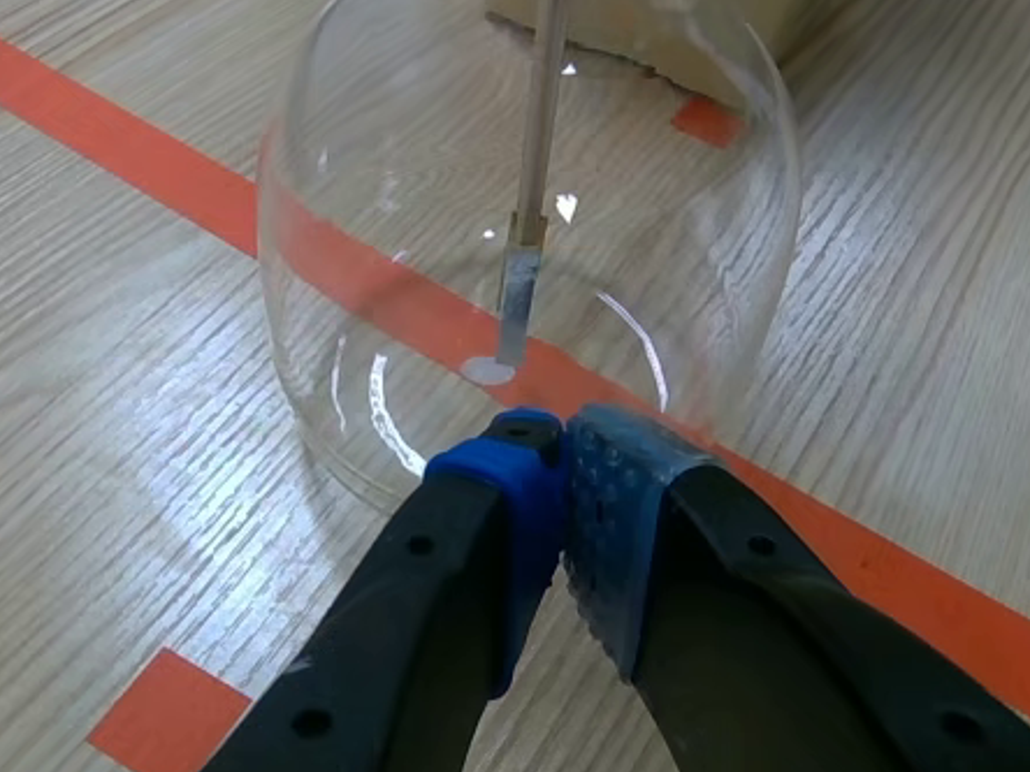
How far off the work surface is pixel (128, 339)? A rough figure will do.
0.00 meters.
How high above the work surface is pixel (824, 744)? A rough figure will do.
0.09 meters.
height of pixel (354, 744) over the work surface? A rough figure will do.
0.10 meters.
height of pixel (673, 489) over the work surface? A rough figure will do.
0.08 meters.
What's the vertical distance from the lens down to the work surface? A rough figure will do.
0.17 meters.
